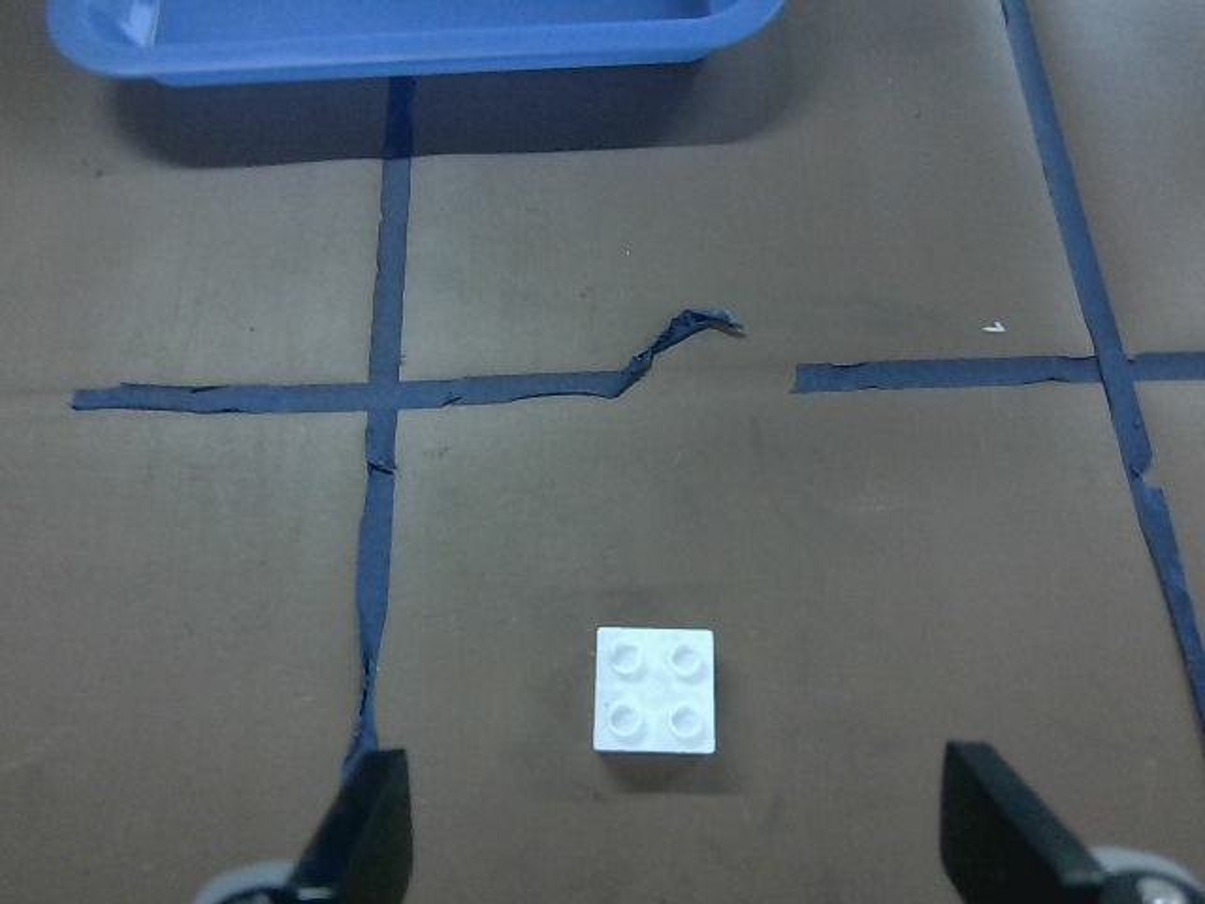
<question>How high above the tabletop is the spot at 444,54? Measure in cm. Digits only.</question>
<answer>3.2</answer>
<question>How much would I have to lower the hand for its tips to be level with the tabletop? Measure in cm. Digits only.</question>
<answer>9.1</answer>
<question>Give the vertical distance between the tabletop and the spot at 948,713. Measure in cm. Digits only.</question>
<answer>0.0</answer>
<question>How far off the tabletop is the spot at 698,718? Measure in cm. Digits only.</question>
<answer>2.2</answer>
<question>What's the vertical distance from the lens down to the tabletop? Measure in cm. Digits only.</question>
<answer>26.1</answer>
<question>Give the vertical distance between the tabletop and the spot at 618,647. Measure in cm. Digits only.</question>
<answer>2.1</answer>
